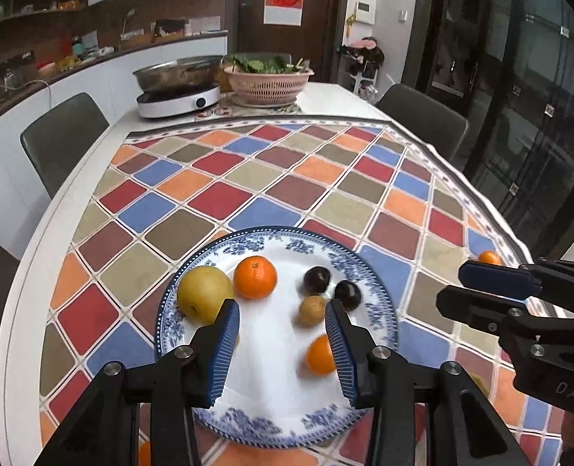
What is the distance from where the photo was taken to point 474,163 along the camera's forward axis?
1.125 metres

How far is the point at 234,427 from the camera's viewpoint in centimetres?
13.6

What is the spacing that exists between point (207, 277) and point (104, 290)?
14.2cm

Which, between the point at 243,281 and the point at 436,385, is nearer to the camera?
the point at 436,385

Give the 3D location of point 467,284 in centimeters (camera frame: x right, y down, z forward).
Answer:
(12.0, 3.2, 13.0)

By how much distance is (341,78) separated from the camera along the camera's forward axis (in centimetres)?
187.4

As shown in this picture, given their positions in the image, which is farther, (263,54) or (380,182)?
(263,54)

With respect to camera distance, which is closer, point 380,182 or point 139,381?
point 139,381

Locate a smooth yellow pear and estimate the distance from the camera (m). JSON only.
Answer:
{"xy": [204, 294], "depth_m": 0.181}

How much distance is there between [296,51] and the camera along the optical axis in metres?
1.803

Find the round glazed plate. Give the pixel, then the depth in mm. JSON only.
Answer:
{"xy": [382, 312], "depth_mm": 212}

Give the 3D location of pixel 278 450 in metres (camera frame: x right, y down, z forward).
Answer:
(-0.005, 0.164, 0.133)

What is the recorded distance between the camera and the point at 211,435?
0.137 meters

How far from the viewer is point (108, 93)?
118.2 cm

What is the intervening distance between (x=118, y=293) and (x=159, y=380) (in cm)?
20.8

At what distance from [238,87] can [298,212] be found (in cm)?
45.9

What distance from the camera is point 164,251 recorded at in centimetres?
26.0

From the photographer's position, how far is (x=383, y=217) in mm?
327

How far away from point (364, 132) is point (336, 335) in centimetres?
56.3

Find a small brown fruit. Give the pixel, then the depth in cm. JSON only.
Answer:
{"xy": [312, 310], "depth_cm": 19.9}
